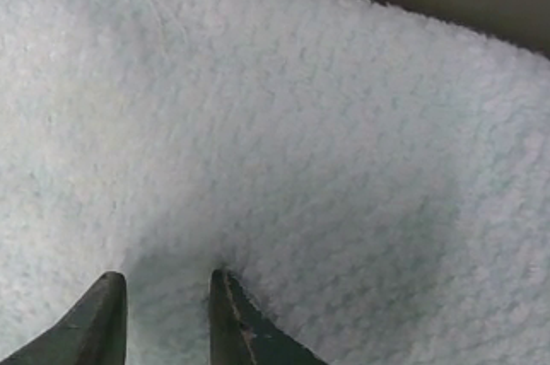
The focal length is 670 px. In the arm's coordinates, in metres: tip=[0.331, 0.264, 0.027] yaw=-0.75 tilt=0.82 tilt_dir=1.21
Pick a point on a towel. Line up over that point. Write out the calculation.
Towel: pixel (57, 104)
Going straight down, the gripper lands at: (176, 286)
Offset right in the picture ≈ -0.023 m
Offset up in the picture ≈ 0.040 m
Picture right, in the arm's axes = (cos(yaw), sin(yaw)) = (cos(-0.75), sin(-0.75)) = (0.732, -0.682)
Picture up, in the arm's axes = (-sin(yaw), cos(yaw)) = (0.682, 0.732)
Move = offset right × picture right + offset up × picture up = -0.023 × (0.732, -0.682) + 0.040 × (0.682, 0.732) = (0.010, 0.045) m
New position = tip + move = (0.331, 0.264) + (0.010, 0.045) = (0.341, 0.309) m
Distance to move = √(0.010² + 0.045²) = 0.046 m
Already lined up (within 0.02 m)? 0.046 ≥ 0.02, so no
